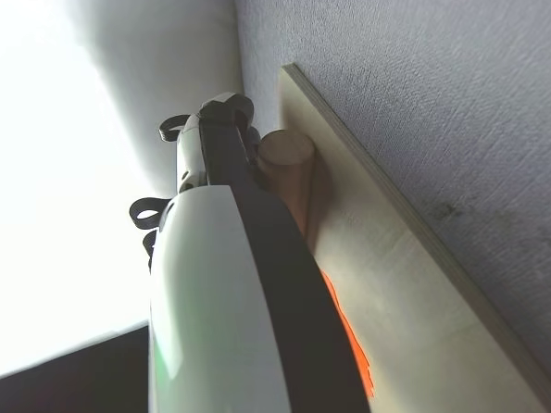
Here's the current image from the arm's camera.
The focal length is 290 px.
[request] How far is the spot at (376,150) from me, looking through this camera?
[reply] about 11.2 cm
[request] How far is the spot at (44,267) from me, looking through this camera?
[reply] about 33.1 cm
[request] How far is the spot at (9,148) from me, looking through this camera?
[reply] about 23.5 cm
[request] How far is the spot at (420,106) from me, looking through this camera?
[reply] about 8.7 cm
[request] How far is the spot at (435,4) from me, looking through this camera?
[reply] about 7.3 cm
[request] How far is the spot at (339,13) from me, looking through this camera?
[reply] about 10.9 cm
